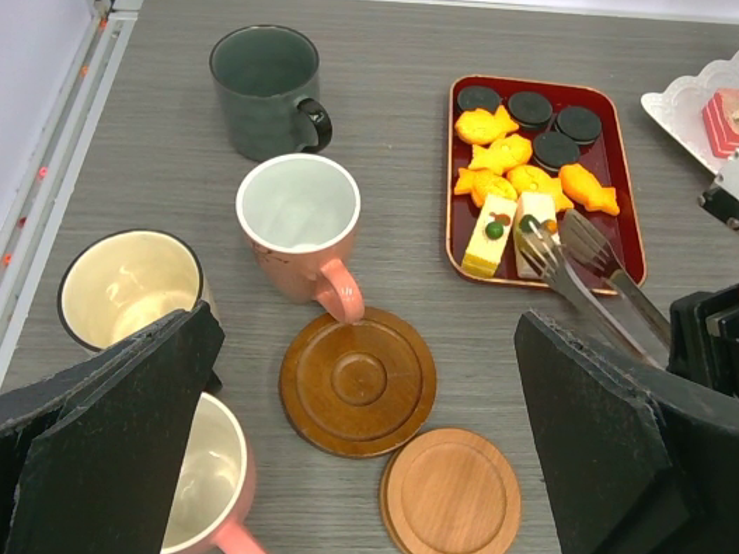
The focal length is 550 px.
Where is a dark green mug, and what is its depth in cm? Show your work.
Location: (265, 66)
Opposite edges: (219, 101), (317, 83)
Size in pixels = √((317 - 219)² + (101 - 83)²) = 100 px
Physical size ≈ 8.3 cm
Depth = focal length × physical size / size in pixels = 550 × 8.3 / 100 = 45.6 cm
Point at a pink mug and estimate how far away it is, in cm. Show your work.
Location: (299, 199)
Opposite edges: (296, 153), (301, 302)
Size in pixels = √((301 - 296)² + (302 - 153)²) = 149 px
Physical size ≈ 11.0 cm
Depth = focal length × physical size / size in pixels = 550 × 11.0 / 149 = 40.6 cm
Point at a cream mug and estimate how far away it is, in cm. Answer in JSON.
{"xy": [133, 277], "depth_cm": 38.7}
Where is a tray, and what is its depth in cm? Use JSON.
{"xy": [605, 159], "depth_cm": 53.2}
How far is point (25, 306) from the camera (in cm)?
42.4
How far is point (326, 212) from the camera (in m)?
0.41
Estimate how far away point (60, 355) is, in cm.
40.5
